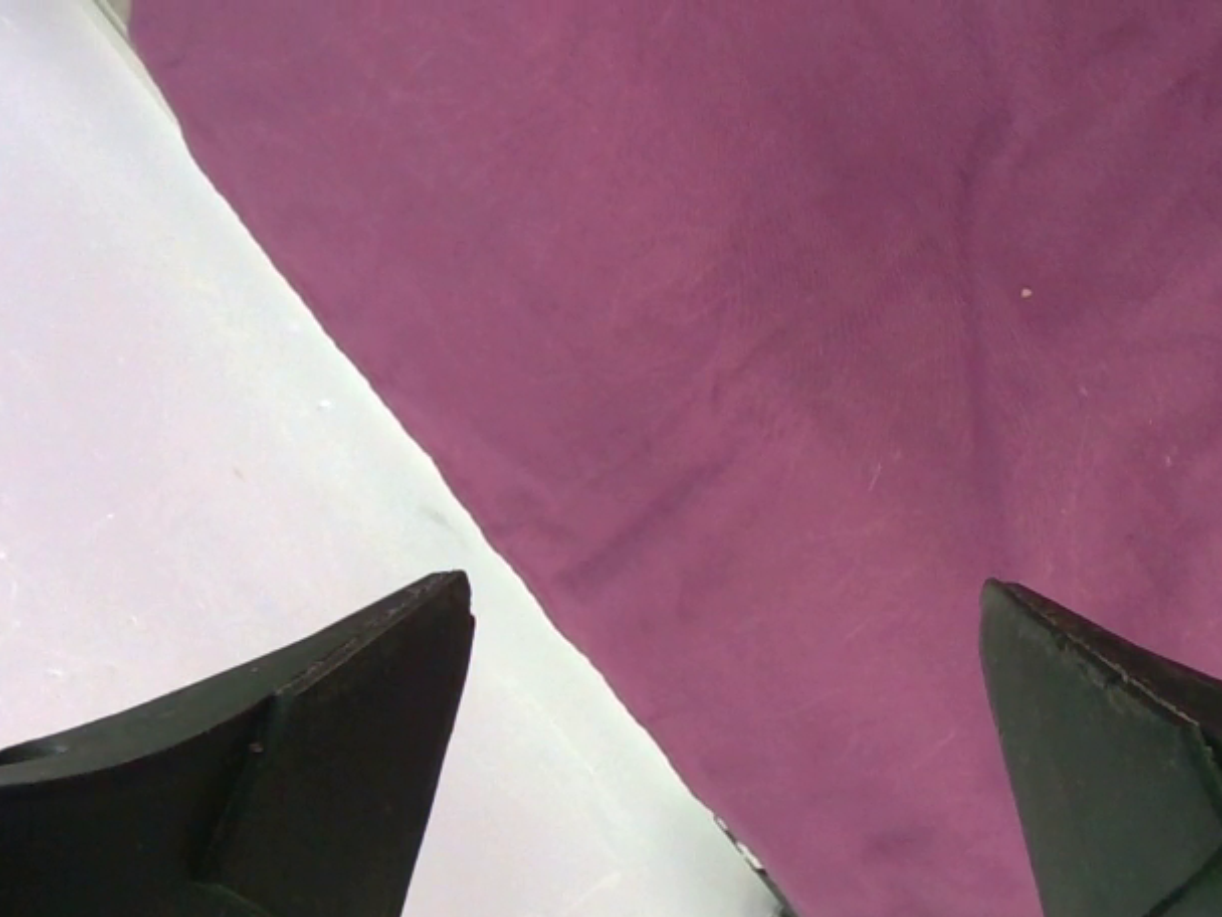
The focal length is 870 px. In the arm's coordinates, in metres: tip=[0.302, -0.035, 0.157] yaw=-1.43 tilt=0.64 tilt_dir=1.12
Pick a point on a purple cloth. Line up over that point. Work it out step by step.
Purple cloth: pixel (859, 302)
Spot straight below the gripper: (978, 345)
Error right in the image ≈ -0.040 m
Error up in the image ≈ 0.006 m
Image right, in the arm's axes = (cos(yaw), sin(yaw)) = (cos(-1.43), sin(-1.43)) = (0.140, -0.990)
Image up, in the arm's axes = (-sin(yaw), cos(yaw)) = (0.990, 0.140)
Move = error right · image right + error up · image up = -0.040 · (0.140, -0.990) + 0.006 · (0.990, 0.140) = (0.000, 0.040) m
Target = tip + move = (0.302, -0.035) + (0.000, 0.040) = (0.302, 0.005) m
Distance to move = √(0.000² + 0.040²) = 0.040 m
Lined up already (within 0.02 m)? 0.040 ≥ 0.02, so no
